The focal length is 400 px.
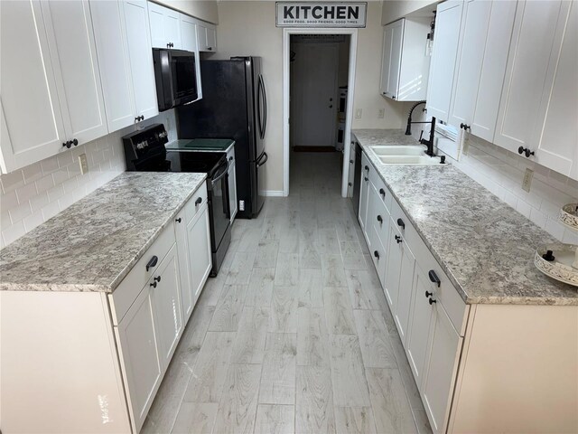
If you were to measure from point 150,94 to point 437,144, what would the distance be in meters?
2.46

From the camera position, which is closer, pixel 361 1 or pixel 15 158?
pixel 15 158

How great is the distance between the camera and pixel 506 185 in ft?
7.86

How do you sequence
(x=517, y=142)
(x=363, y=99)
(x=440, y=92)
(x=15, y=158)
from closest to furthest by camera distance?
(x=15, y=158) < (x=517, y=142) < (x=440, y=92) < (x=363, y=99)

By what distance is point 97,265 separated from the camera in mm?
1665

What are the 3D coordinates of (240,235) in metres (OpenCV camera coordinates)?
(-0.51, 0.20, 4.22)

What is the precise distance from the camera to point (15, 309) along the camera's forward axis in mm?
1567

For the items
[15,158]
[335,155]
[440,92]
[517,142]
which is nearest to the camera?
[15,158]

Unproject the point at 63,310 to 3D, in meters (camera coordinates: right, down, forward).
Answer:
(-0.89, 0.37, 1.58)

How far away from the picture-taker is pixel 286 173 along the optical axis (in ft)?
17.5

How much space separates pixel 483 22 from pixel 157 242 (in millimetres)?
2113

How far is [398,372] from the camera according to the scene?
2.38 meters

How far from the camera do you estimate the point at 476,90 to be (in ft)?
7.41

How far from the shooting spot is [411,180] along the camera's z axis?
2.87 meters

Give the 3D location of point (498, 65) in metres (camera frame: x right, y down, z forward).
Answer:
(1.06, -0.77, 2.02)

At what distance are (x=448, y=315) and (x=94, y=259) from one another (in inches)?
59.8

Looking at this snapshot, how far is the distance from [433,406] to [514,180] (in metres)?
1.34

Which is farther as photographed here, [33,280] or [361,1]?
[361,1]

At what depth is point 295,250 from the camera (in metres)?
3.92

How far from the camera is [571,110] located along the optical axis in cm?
148

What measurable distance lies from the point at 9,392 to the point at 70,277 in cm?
63

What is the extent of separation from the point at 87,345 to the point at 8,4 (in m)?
1.33

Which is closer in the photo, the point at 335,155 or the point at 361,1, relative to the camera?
the point at 361,1
